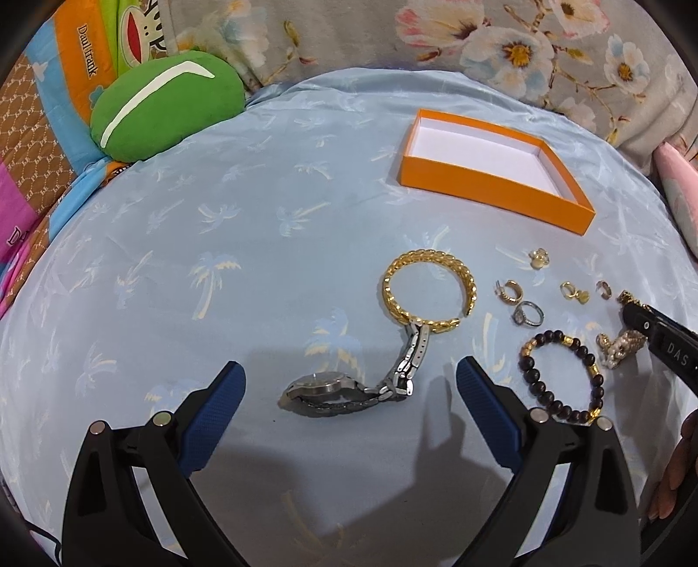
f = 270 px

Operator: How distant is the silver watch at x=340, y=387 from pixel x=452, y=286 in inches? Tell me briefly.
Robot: Just about 3.8 in.
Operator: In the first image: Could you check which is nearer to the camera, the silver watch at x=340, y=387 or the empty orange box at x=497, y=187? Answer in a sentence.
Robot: Pretty sure it's the silver watch.
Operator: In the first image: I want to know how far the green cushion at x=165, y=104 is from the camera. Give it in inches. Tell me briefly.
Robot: Looks like 13.4 in.
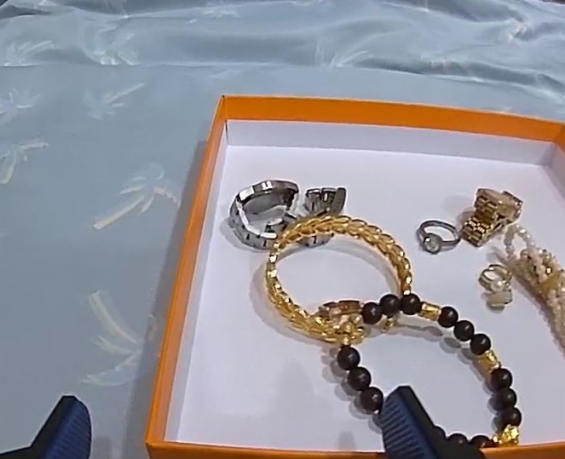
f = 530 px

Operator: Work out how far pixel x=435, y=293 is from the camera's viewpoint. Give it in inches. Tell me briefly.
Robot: Maybe 8.3 in.
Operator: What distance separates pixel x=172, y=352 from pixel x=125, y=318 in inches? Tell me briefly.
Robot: Somewhere around 1.9 in.
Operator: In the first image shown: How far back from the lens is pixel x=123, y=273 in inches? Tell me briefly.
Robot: 6.9 in, roughly.
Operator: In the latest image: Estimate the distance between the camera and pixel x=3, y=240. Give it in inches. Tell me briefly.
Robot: About 8.8 in.
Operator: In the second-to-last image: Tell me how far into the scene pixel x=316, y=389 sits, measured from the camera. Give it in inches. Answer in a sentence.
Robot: That's 4.1 in.
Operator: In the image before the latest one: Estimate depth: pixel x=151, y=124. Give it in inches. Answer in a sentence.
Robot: Its depth is about 13.3 in.
